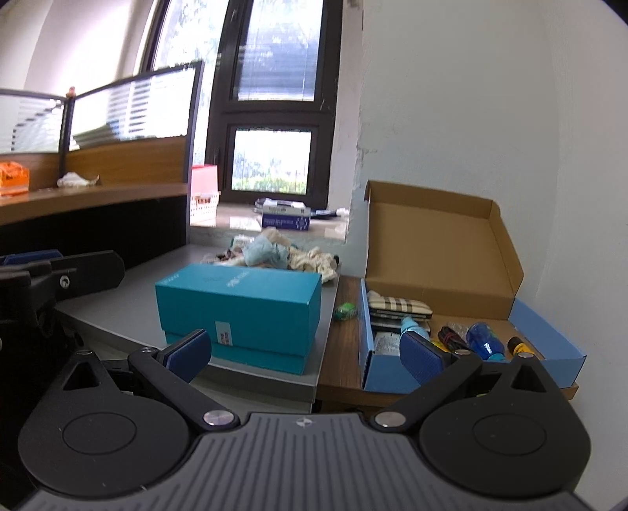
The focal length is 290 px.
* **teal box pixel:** [243, 311]
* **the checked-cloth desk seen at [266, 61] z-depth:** Not in frame
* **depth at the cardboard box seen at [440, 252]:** 556 millimetres
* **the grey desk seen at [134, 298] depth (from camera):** 399 millimetres
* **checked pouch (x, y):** [397, 305]
